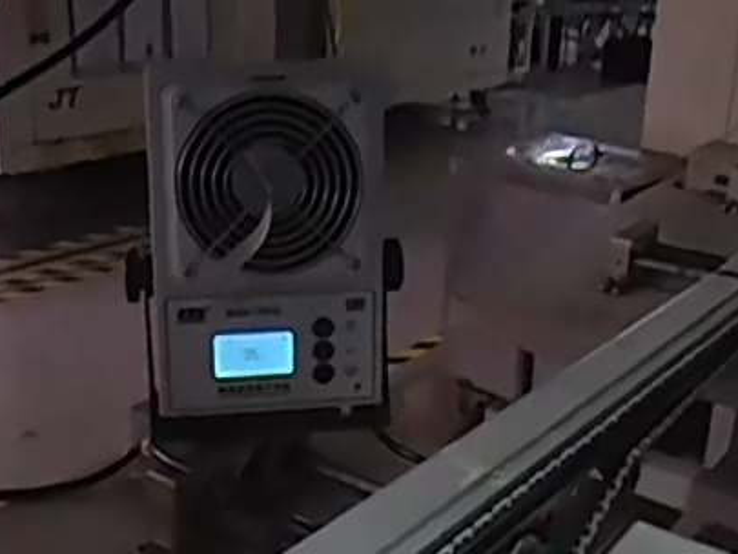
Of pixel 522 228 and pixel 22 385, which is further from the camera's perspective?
pixel 22 385

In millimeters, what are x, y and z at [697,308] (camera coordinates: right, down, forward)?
(240, 23, 770)

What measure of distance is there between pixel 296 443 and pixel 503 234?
3.655 feet

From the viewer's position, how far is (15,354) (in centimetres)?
246.5

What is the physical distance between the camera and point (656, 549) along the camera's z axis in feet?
2.280

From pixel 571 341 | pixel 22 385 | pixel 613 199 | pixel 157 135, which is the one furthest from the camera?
pixel 22 385

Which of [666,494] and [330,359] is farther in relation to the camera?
[666,494]

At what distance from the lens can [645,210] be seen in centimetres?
141.8

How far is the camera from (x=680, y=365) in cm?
71.3

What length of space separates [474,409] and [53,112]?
1.514 m

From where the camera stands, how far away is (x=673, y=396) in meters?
0.727

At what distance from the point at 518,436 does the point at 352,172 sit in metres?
0.190

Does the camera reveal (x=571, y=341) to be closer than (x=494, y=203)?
Yes

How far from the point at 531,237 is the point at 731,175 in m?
0.471

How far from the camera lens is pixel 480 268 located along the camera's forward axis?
1.865m

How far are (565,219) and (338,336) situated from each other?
3.543 feet

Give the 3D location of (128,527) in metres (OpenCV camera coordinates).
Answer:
(-0.155, 0.162, 0.676)

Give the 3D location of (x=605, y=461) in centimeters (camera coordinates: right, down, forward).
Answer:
(14.5, 11.3, 64.2)

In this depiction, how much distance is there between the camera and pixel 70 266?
2.604 m

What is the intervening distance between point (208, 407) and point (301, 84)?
216 millimetres

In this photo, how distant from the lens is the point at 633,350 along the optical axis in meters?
0.676

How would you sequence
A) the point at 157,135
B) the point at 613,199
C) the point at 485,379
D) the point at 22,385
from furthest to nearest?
the point at 22,385
the point at 485,379
the point at 613,199
the point at 157,135

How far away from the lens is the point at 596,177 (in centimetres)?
168.8
